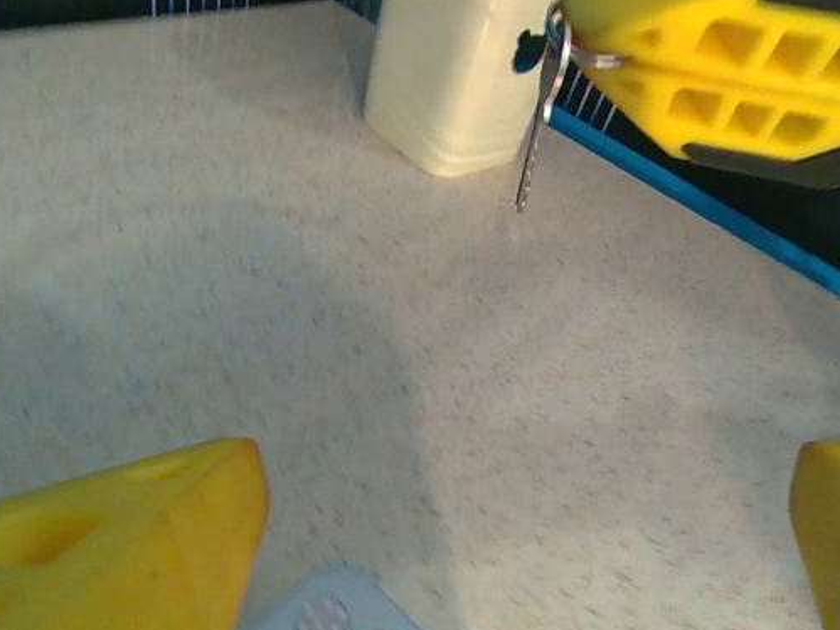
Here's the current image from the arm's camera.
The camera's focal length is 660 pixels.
1. In which direction, right or left, would the key located at x=556, y=61 travel across the frame if it were taken away from the middle?
Right
2. Which half of the photo would you search to find the key located at x=556, y=61, right or left?
Right
